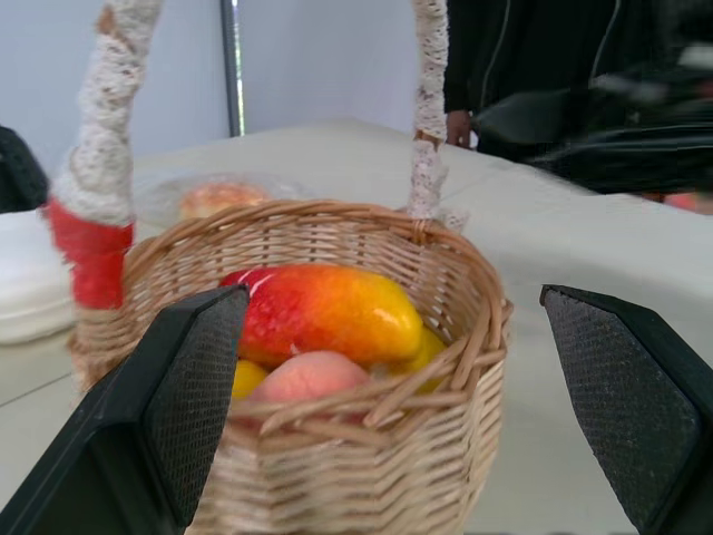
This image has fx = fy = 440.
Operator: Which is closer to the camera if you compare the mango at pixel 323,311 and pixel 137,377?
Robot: Pixel 137,377
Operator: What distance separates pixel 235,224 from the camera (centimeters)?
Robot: ~28.3 cm
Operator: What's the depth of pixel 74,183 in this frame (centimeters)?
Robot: ~12.5 cm
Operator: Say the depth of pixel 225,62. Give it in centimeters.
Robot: ~95.2 cm
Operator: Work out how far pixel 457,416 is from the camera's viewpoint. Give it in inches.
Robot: ~6.0 in
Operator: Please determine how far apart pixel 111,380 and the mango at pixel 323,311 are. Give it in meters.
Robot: ~0.149 m
